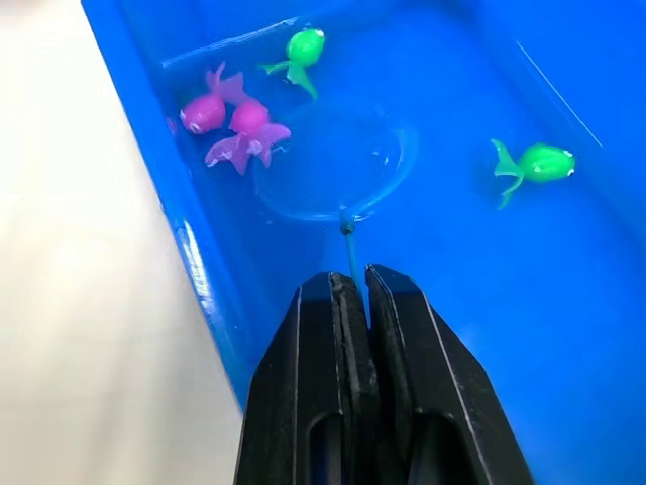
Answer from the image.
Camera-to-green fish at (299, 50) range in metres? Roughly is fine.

Estimated at 0.19 m.

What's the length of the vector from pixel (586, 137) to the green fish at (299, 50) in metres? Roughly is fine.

0.14 m or so.

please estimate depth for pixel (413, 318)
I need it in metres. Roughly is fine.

Estimated at 0.07 m.

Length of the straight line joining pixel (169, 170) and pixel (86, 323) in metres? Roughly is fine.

It's about 0.13 m.

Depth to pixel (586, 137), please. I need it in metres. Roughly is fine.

That's 0.18 m.

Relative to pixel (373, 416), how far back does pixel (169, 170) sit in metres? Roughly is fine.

My estimate is 0.05 m.

